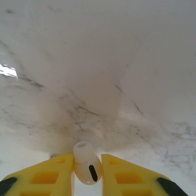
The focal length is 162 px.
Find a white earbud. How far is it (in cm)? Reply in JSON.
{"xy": [87, 169], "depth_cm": 8.5}
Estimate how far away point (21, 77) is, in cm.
6.9
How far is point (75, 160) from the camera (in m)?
0.088
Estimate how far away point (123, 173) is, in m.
0.070
